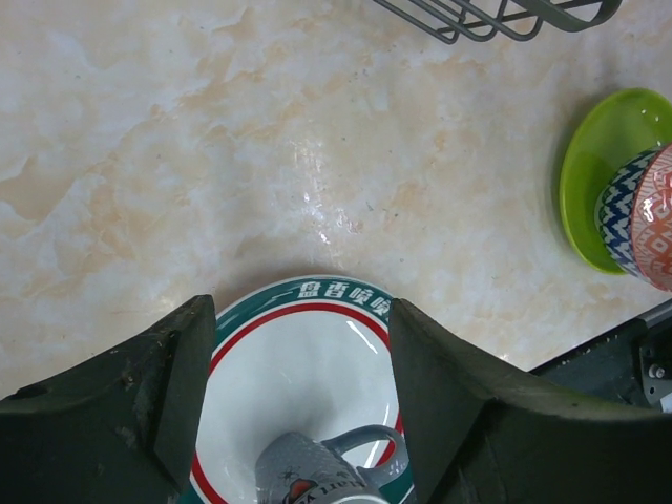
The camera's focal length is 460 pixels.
(1) How far must you still advance to be level with the lime plate at <632, 123>? (Unit: m) A rough figure will do.
Solution: 0.24
(2) What distance lies between the mug at <305, 471> and the tips of the gripper? (Unit: m) A rough figure will do.
Solution: 0.14
(3) Could you work out how far sideways the hand needs to shift to line up with the lime plate at <632, 123>? (Unit: m) A rough figure will do. Positive means right.
Solution: 0.28
